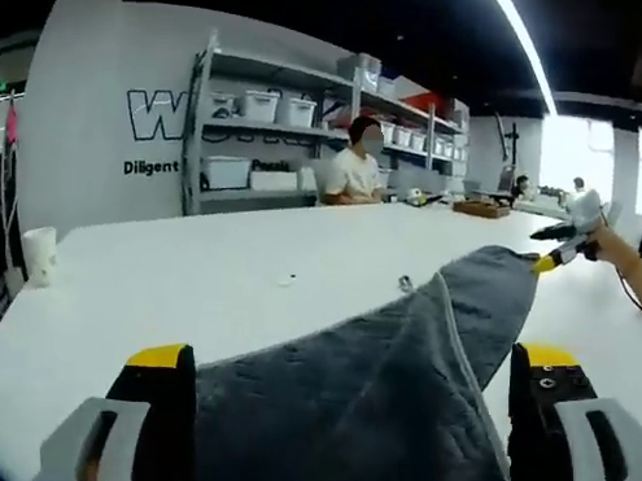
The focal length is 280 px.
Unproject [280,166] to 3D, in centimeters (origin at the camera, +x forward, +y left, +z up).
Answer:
(289.9, 44.7, 79.7)

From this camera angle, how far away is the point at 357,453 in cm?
12.9

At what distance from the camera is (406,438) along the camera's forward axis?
0.452 feet

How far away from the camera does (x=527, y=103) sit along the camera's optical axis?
13.201 feet

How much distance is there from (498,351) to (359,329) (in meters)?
0.150

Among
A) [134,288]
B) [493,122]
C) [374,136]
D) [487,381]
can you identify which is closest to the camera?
[487,381]

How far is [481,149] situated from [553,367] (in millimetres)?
6893

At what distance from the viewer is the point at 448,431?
0.139 metres

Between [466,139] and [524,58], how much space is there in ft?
7.288

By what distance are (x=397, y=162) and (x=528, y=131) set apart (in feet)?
11.877

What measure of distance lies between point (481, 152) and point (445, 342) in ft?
22.089

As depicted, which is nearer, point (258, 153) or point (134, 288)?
point (134, 288)

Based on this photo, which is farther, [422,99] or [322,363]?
[422,99]

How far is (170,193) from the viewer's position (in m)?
2.228

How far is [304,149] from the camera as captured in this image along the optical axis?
3.036m

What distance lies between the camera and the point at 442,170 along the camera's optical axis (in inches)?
191.09

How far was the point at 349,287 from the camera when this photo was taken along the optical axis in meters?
0.403

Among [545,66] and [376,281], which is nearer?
[376,281]

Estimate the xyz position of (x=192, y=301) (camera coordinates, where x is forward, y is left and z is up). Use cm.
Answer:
(32.7, 16.9, -8.0)

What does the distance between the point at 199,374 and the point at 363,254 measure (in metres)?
0.421

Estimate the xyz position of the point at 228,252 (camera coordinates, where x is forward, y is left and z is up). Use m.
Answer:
(0.533, 0.186, -0.024)

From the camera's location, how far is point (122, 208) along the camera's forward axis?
6.432 feet

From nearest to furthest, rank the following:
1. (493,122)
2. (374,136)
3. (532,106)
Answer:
(374,136), (532,106), (493,122)
